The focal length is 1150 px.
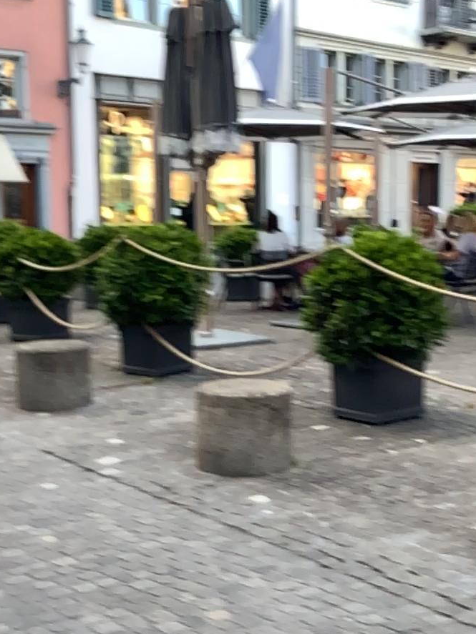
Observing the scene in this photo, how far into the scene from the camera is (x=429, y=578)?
4111 millimetres

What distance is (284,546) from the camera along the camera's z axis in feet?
14.8

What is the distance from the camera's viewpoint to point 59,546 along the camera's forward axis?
447 cm

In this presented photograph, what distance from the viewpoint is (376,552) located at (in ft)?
14.6
